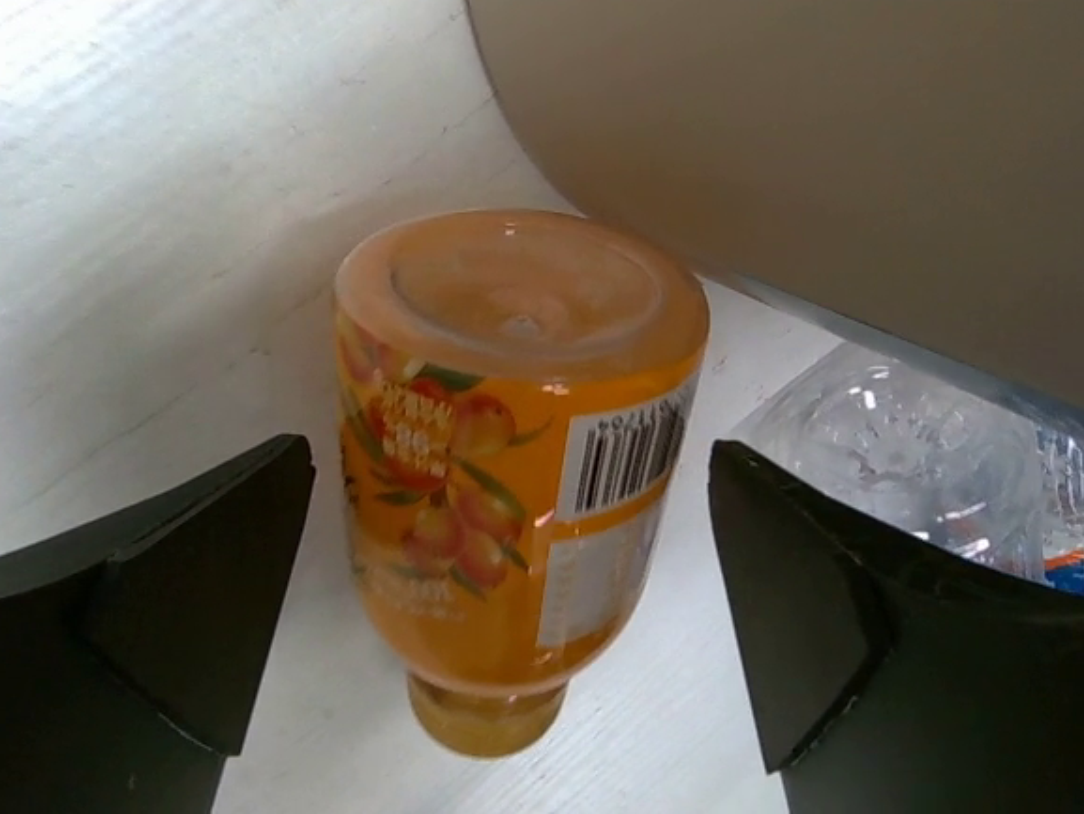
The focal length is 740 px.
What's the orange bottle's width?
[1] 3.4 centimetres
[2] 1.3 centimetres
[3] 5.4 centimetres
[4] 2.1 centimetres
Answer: [3]
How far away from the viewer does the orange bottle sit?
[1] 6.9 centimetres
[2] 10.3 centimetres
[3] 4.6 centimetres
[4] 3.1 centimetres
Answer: [2]
